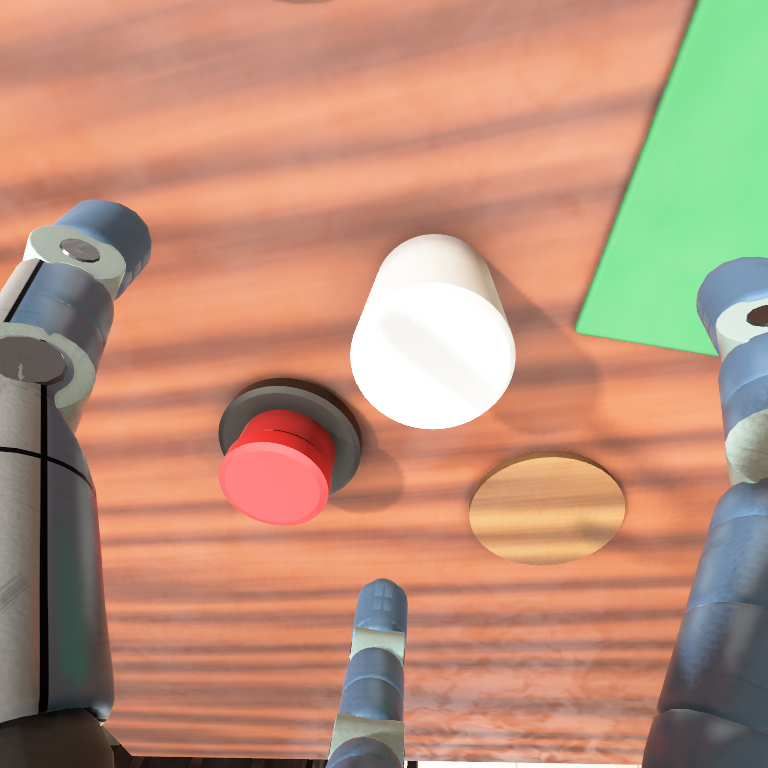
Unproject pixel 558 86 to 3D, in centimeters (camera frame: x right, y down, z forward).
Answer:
(8.2, -13.9, 22.9)

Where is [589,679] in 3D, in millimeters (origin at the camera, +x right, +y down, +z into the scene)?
(200, 287, 476)

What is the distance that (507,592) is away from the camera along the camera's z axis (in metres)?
0.42

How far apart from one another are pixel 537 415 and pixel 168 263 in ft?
0.82

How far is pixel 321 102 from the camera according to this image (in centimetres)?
24.1

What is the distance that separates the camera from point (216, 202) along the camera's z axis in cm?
27.1

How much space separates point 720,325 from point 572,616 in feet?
1.35

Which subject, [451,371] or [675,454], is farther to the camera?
[675,454]

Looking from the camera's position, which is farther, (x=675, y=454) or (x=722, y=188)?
(x=675, y=454)

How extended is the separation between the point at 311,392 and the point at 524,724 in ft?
1.54

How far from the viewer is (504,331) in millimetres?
200

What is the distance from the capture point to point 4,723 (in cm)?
4.3

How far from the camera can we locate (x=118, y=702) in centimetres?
59.3

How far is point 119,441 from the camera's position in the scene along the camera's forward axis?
14.61 inches

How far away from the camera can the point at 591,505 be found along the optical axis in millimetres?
350

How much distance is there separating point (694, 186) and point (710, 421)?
0.15 m

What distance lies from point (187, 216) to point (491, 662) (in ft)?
1.54

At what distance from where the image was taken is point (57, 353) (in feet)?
0.23

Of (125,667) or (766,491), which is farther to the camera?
(125,667)

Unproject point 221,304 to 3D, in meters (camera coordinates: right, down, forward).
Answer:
(-0.101, -0.049, 0.304)

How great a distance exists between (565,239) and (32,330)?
253 mm

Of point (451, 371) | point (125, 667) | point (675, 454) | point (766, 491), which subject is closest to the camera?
point (766, 491)

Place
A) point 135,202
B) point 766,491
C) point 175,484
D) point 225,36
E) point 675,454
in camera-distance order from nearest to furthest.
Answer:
point 766,491
point 225,36
point 135,202
point 675,454
point 175,484
